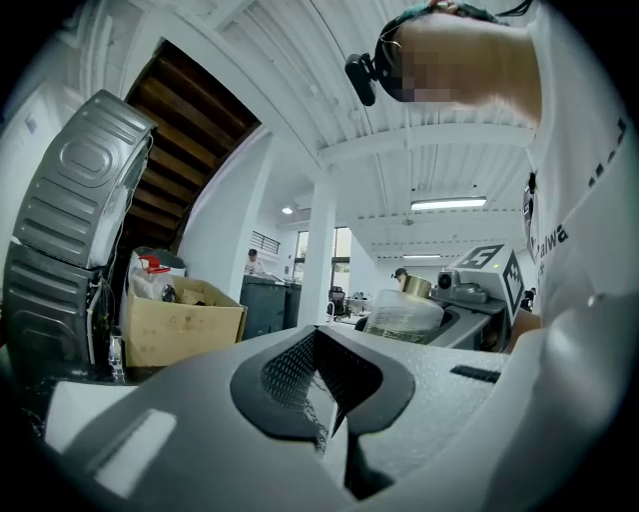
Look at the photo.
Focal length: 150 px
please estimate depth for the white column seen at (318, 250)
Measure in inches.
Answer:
The white column seen at (318, 250) sits about 65.8in away.
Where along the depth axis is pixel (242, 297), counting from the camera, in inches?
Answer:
The camera is 45.1in from pixel (242, 297).
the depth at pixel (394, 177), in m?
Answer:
1.955m or so.
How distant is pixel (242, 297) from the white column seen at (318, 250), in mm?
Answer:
It's about 909mm.
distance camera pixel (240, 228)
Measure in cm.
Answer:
100.4cm from the camera.
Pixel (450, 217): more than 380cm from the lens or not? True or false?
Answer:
False.
